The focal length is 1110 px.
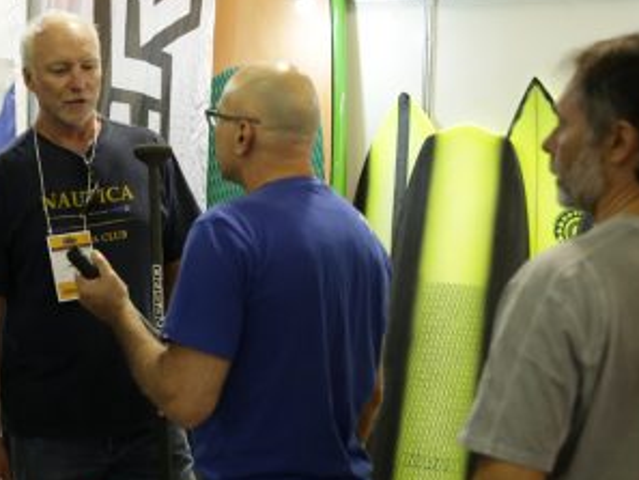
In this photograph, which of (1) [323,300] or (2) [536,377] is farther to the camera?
(1) [323,300]

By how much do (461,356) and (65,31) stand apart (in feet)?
5.63

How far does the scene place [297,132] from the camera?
5.04 ft

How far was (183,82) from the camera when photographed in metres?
3.18

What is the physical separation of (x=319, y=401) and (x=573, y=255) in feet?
1.57

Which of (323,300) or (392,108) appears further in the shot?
(392,108)

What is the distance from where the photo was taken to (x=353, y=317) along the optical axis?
153 centimetres

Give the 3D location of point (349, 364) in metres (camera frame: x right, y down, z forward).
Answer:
(0.04, 0.17, 1.50)

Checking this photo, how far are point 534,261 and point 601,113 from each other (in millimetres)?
166

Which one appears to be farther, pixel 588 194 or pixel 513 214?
pixel 513 214

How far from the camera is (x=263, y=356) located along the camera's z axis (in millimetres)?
1433

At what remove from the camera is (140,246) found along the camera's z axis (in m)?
2.05

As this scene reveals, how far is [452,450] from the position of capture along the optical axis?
325cm

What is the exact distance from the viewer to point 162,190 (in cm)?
209

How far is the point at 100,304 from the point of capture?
1.59m

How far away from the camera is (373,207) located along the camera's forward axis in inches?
141

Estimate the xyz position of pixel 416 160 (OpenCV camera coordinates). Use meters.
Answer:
(0.30, -0.25, 3.51)

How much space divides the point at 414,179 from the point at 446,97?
1.12ft

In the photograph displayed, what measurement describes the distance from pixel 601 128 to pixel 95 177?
1.13 meters

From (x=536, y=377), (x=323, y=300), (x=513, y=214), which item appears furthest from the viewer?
(x=513, y=214)

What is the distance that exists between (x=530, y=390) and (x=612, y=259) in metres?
0.15

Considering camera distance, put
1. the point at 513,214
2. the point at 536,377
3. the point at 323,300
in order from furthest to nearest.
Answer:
the point at 513,214, the point at 323,300, the point at 536,377

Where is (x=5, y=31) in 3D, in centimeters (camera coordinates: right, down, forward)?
(-87, -58, 302)
